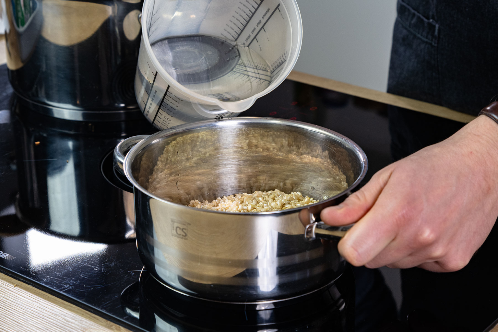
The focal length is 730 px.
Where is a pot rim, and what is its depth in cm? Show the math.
Location: (240, 120)
Edges: (127, 156), (366, 158)
Size in the image = sqrt((366 - 127)^2 + (158 - 156)^2) = 239 px
True size ≈ 18.7 cm
Depth = focal length * true size / size in the image = 730 * 18.7 / 239 = 57.1 cm
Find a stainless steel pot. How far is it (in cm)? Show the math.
Location: (236, 235)
Edges: (136, 205), (343, 199)
Size in the image = sqrt((343 - 136)^2 + (205 - 199)^2) = 207 px
True size ≈ 14.4 cm
Depth = focal length * true size / size in the image = 730 * 14.4 / 207 = 50.8 cm
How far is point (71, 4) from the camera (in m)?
0.713
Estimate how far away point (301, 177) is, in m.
0.629
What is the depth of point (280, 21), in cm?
67.3
